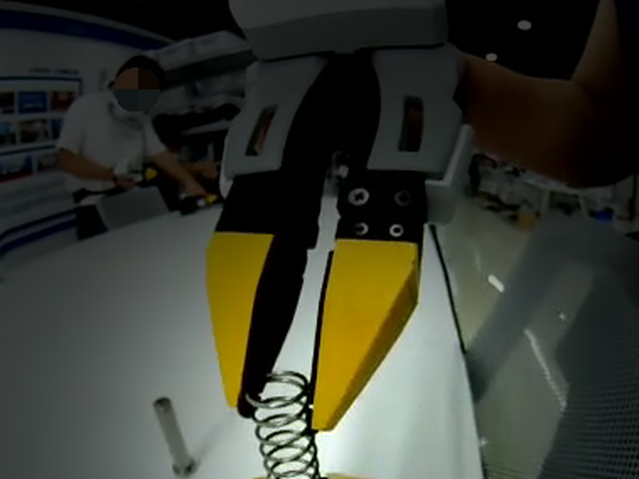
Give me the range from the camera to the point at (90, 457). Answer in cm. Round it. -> 18
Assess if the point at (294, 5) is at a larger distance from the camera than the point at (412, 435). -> no
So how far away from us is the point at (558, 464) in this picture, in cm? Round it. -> 16
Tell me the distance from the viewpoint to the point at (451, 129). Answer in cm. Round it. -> 10
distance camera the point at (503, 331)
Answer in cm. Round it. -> 30
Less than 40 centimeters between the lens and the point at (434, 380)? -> yes
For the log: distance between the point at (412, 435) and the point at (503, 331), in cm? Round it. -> 14
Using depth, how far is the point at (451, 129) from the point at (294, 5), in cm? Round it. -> 7
